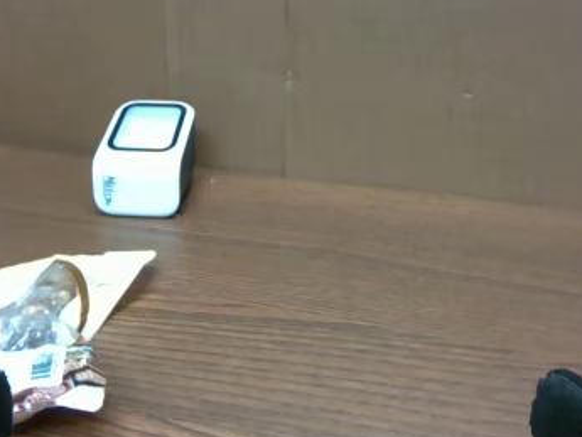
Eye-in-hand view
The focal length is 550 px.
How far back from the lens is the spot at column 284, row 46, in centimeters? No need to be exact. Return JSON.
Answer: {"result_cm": 60}
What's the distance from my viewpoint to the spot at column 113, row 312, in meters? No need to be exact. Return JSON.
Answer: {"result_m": 0.42}
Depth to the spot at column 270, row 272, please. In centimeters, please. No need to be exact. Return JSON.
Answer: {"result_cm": 48}
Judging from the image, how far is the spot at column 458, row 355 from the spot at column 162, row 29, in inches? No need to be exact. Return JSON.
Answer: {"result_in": 19}
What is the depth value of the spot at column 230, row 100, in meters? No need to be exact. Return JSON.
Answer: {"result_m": 0.64}
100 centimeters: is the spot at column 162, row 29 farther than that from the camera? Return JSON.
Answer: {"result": false}
